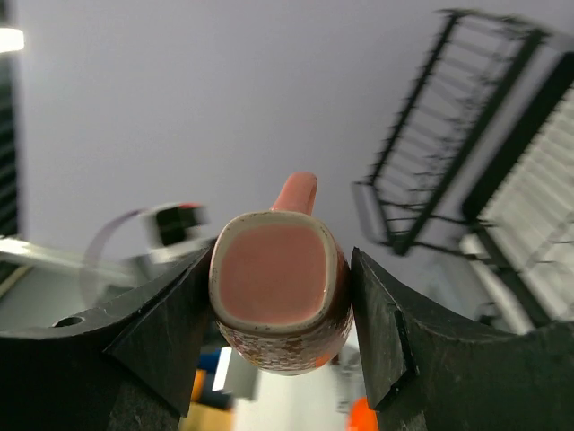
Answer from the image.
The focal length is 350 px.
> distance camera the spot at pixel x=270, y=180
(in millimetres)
The spot at pixel x=270, y=180 sits about 679mm away.
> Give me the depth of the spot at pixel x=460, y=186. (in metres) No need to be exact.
Around 0.67m.
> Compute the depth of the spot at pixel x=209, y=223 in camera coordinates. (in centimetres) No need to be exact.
It's about 73cm away.
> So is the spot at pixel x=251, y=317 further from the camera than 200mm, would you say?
no
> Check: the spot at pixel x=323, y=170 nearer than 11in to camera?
no
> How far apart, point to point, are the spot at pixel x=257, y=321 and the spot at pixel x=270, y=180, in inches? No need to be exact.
That's roughly 23in.
